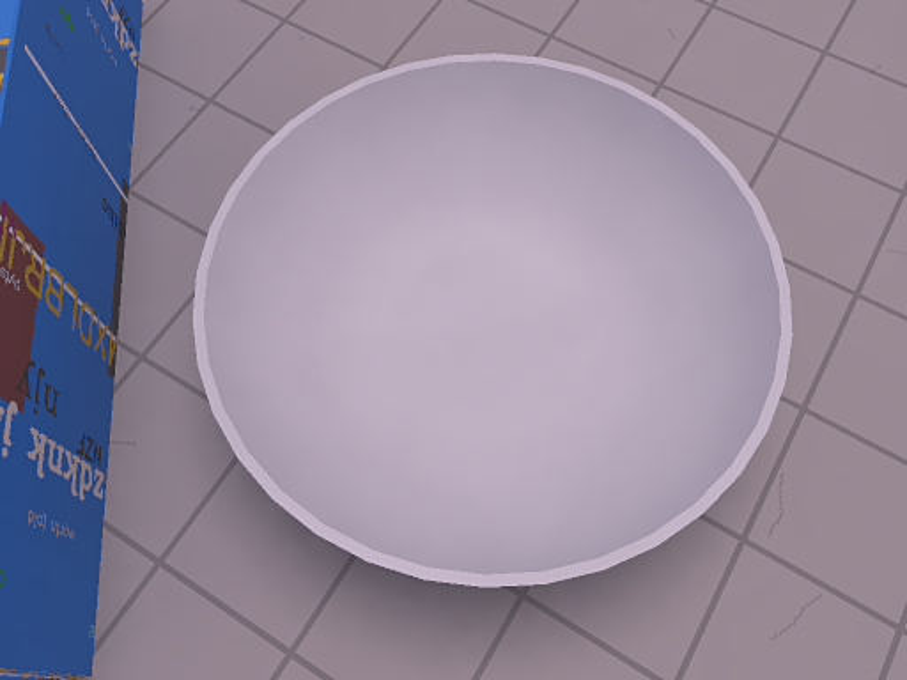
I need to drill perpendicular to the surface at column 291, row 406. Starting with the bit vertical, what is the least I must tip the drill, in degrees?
48
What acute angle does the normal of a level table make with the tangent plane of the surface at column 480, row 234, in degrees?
84
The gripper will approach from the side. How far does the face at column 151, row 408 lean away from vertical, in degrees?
90
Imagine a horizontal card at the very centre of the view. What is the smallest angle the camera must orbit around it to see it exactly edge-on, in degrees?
66
